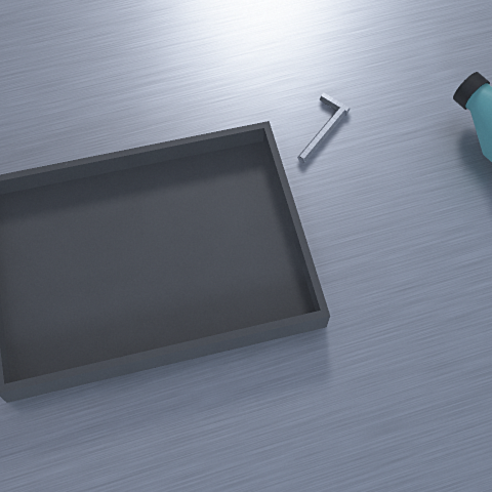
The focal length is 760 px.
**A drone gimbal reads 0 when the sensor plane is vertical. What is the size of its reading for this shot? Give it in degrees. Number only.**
65

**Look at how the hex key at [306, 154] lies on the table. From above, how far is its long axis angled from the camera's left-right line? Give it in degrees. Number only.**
53

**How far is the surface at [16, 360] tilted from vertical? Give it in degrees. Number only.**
90

